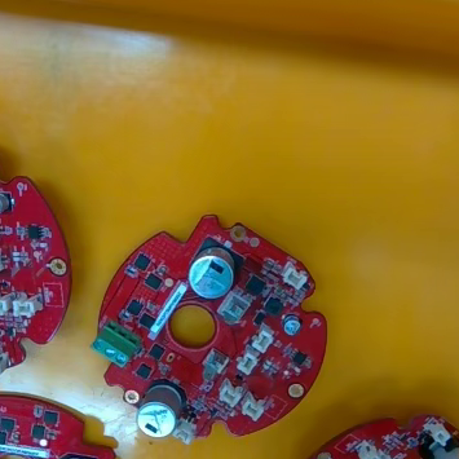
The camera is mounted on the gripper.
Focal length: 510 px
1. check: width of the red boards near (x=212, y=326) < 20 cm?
Yes.
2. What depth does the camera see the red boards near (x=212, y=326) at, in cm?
20.9 cm.
